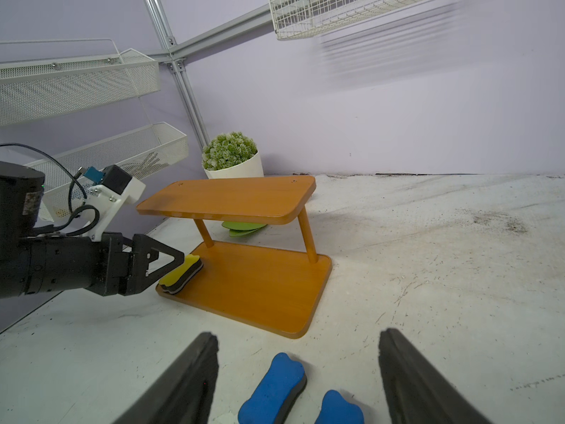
Up/down (gripper camera) from the tool axis to the blue eraser seen at [268, 405] ... Down.
the blue eraser seen at [268, 405] lateral side relative to the gripper ... Left.
forward gap from the jaw tips along the approach axis to the blue eraser seen at [268, 405] ... 0.06 meters.
